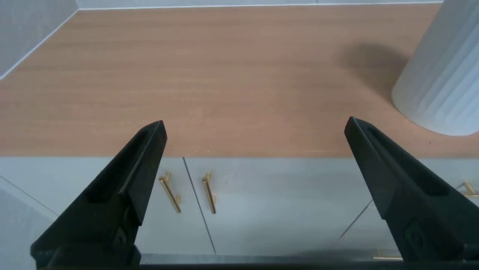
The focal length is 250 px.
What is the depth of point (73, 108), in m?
0.472
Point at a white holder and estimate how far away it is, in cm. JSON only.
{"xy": [441, 75], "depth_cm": 37.8}
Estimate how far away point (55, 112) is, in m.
0.466
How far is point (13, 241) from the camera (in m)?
0.607
